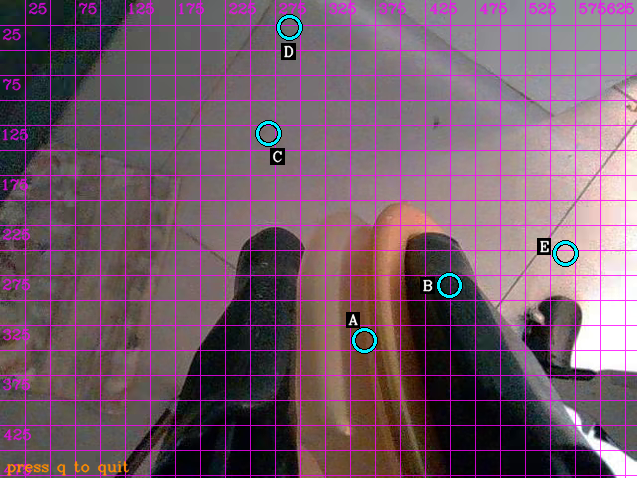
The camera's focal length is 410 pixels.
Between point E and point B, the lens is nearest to point B.
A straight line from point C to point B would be 64 centimeters long.
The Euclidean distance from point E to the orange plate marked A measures 68 centimeters.
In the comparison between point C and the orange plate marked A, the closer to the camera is the orange plate marked A.
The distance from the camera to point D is 68 centimeters.
